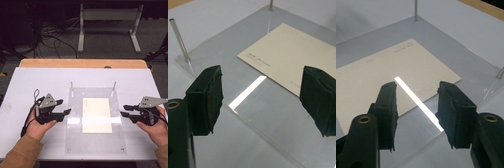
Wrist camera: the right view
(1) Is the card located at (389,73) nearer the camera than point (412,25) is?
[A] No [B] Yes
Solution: [B] Yes
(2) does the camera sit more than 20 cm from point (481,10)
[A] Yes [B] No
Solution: [A] Yes
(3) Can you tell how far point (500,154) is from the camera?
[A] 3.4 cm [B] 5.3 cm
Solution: [B] 5.3 cm
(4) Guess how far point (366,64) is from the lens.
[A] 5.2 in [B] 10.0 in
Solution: [B] 10.0 in
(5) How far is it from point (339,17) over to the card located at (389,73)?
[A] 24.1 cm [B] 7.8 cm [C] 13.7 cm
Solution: [A] 24.1 cm
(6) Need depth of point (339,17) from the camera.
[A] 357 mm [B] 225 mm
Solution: [A] 357 mm
